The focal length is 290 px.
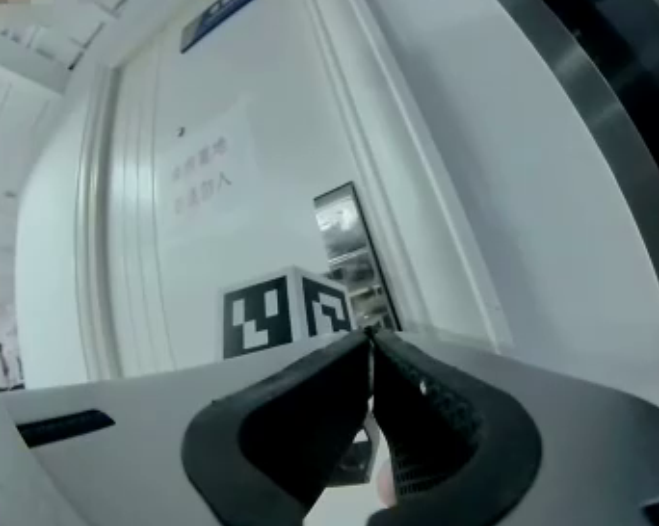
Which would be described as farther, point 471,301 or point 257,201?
point 257,201

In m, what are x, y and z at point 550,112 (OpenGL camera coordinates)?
(0.270, 0.171, -0.262)

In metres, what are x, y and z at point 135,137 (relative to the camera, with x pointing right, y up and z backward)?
(-0.586, 0.338, -0.733)

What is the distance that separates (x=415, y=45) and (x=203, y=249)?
0.529 meters

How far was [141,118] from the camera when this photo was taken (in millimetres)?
730

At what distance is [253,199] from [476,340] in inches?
16.24

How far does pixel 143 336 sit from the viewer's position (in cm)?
66.0

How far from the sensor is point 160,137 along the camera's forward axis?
668mm

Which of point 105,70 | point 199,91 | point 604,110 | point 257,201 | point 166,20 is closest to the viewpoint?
point 604,110

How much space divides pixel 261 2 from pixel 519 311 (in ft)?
2.763

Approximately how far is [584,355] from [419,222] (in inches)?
9.64

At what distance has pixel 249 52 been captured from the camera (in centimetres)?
54.0

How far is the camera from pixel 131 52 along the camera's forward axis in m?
0.825

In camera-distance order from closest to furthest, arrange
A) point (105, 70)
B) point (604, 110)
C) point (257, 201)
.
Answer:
point (604, 110)
point (257, 201)
point (105, 70)

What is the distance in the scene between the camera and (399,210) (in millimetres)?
340

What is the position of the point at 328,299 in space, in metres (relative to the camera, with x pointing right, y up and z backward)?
(-0.001, -0.026, -0.214)

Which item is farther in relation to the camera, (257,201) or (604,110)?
(257,201)

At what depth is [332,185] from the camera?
434mm

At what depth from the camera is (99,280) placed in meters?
0.742

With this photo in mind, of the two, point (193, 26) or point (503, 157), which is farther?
point (193, 26)

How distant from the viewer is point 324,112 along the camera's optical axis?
44.2cm

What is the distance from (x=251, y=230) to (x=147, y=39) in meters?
0.967

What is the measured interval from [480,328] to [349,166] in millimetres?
285
